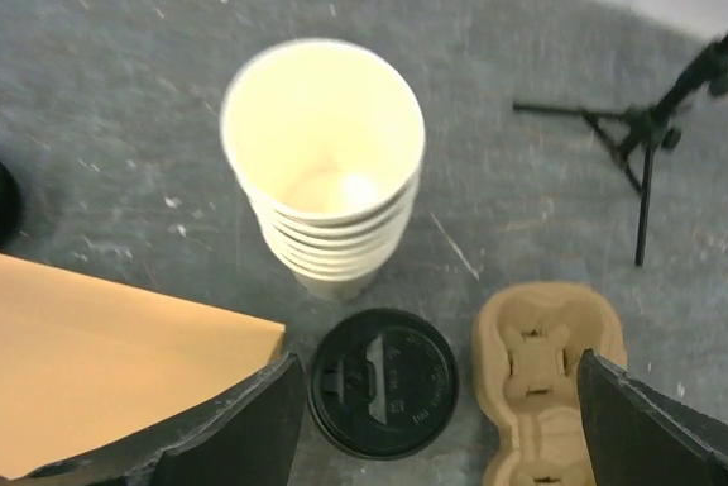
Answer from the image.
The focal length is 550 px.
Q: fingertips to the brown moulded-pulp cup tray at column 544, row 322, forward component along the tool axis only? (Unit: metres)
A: 0.168 m.
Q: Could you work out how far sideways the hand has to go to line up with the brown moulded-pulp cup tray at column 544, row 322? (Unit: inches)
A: Right: 3.0 in.
